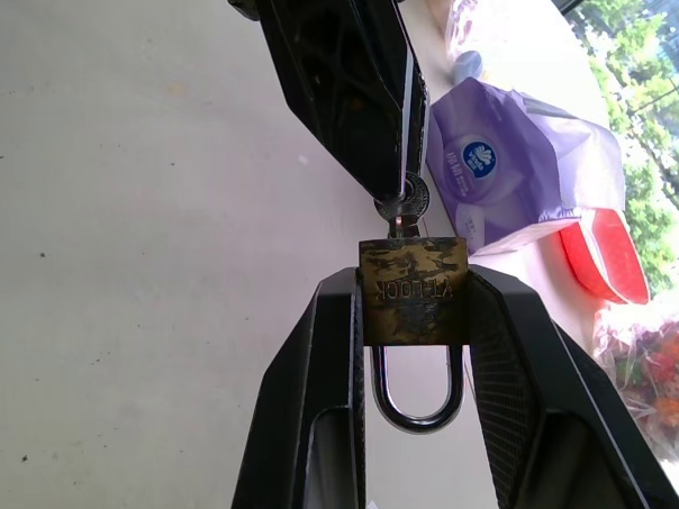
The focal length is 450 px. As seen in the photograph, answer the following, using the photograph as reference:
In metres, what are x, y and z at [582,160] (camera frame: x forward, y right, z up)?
(0.298, 0.165, 0.064)

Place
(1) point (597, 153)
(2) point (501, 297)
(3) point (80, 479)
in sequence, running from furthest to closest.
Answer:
1. (1) point (597, 153)
2. (3) point (80, 479)
3. (2) point (501, 297)

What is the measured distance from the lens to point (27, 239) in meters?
0.15

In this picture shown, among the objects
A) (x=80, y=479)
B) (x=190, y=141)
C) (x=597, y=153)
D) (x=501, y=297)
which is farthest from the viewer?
(x=597, y=153)

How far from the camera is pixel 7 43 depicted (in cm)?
16.5

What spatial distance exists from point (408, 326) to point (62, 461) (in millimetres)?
120

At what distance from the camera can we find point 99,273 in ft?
0.52

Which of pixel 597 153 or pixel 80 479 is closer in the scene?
pixel 80 479

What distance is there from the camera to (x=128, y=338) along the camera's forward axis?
160 mm

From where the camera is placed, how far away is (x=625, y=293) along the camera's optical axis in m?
0.42

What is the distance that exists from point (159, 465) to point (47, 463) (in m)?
0.03

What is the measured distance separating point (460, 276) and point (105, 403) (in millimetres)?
129

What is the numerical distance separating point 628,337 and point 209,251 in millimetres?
340

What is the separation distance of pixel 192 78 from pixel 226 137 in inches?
1.26

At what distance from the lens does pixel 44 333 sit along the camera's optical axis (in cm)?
14.4

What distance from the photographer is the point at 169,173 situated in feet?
0.62

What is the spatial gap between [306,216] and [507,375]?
17.3 cm

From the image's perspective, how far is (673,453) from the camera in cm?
30.2

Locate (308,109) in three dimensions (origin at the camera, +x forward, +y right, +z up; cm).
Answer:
(10.3, -0.7, 3.4)

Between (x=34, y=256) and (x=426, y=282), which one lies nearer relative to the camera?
(x=426, y=282)

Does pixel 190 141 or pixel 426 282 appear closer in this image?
pixel 426 282

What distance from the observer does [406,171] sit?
4.15 inches

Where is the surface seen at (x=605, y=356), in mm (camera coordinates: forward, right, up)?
(350, 213, -82)
